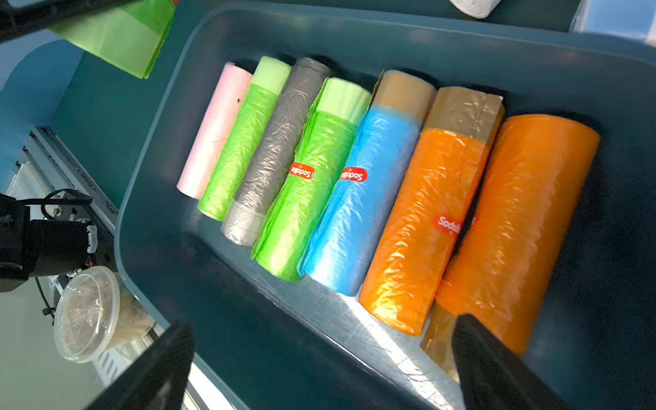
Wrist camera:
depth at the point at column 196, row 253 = 12 inches
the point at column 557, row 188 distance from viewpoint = 7 inches
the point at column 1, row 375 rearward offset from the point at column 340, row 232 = 9 inches
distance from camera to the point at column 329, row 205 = 8 inches
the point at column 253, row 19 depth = 9 inches
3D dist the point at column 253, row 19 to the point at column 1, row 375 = 24 inches
